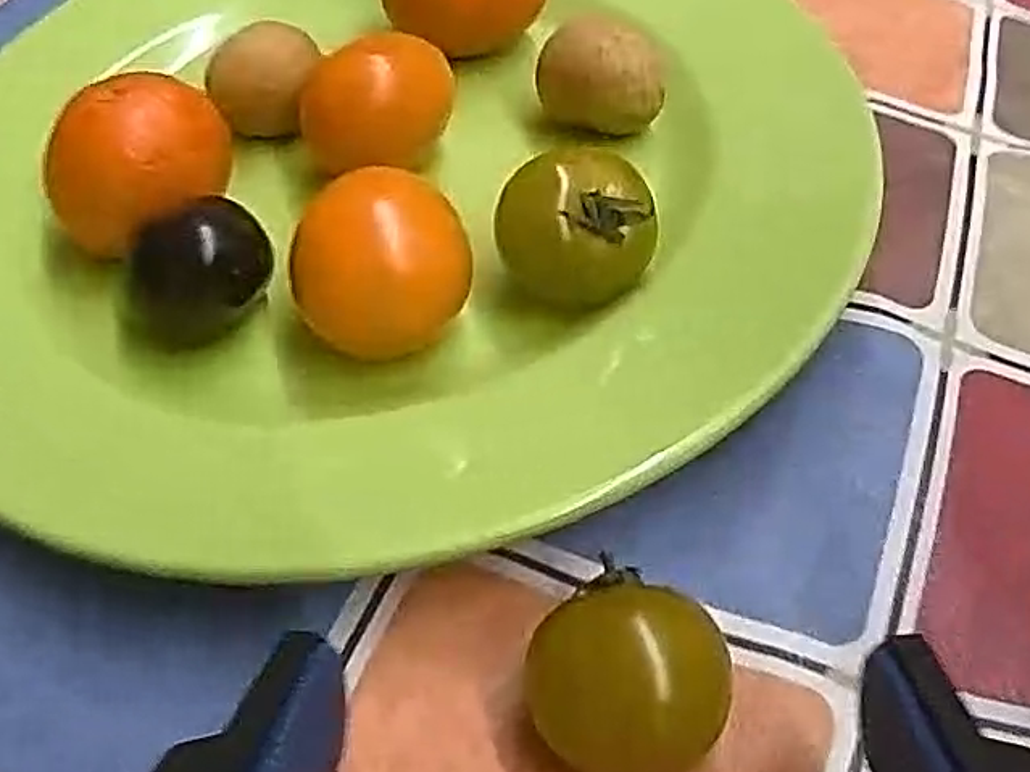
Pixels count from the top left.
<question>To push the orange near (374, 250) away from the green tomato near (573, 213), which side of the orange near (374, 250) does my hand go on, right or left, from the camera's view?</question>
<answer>Right.</answer>
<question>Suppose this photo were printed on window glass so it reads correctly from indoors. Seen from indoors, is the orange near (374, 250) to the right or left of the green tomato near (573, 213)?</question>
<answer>Left.</answer>
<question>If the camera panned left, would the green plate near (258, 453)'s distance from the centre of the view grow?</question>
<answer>No.</answer>
